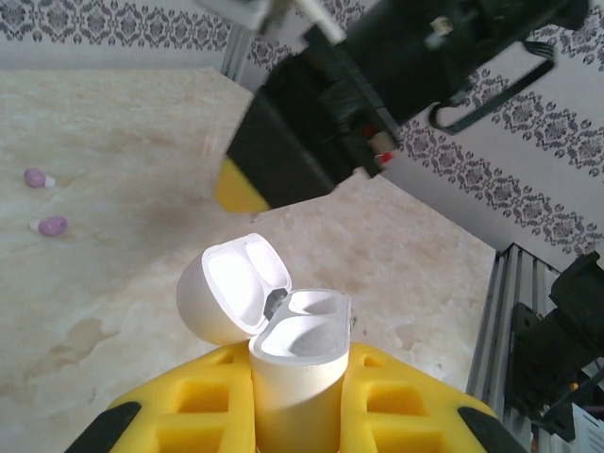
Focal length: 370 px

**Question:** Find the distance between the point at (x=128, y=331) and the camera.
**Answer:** 28.8cm.

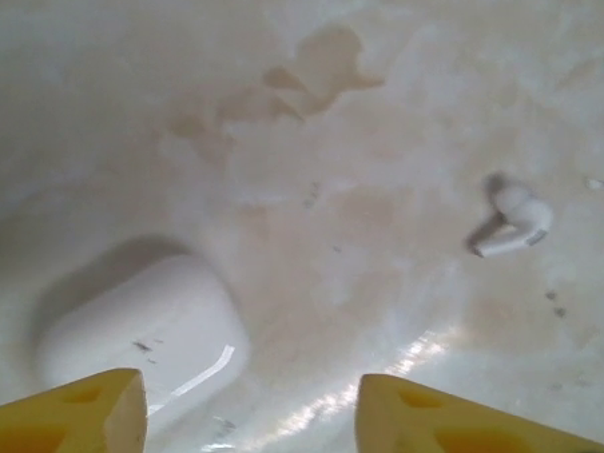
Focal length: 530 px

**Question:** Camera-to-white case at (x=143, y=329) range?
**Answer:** 14.9cm.

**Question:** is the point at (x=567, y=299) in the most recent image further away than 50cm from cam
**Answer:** No.

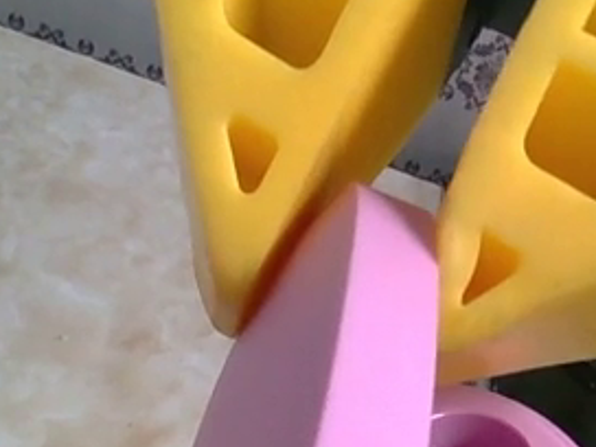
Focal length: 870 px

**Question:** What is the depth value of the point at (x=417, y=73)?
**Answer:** 9.9cm.

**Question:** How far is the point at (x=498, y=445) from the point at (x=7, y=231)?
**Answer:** 46.4cm.

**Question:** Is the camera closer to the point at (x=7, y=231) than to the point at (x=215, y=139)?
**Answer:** No.

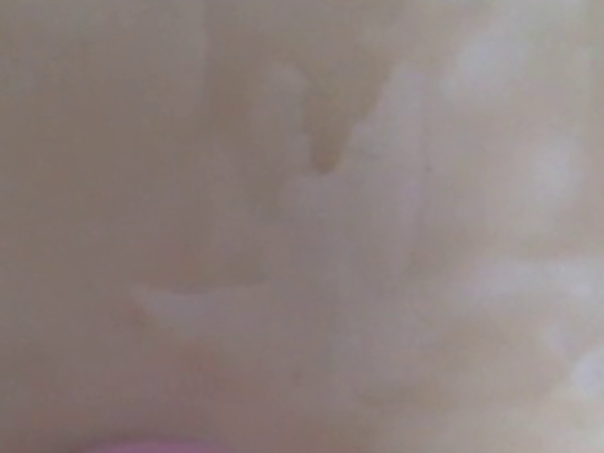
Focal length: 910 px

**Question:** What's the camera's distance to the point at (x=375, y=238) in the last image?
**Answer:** 9.8cm.

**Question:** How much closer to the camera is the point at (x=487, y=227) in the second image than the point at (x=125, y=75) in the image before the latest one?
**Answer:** 47.7cm.

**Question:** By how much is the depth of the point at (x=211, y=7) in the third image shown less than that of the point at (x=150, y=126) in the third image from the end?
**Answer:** 8.1cm.

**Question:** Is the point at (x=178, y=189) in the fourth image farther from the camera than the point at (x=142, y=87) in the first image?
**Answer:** No.

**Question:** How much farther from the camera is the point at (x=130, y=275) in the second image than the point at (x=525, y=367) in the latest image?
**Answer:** 6.1cm.

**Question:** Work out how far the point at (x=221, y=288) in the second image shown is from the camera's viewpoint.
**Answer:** 16.8cm.

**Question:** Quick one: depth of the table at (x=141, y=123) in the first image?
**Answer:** 53.8cm.

